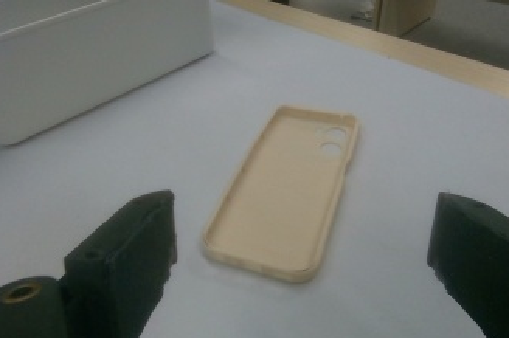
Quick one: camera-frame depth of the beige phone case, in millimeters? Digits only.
236
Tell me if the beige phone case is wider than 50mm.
yes
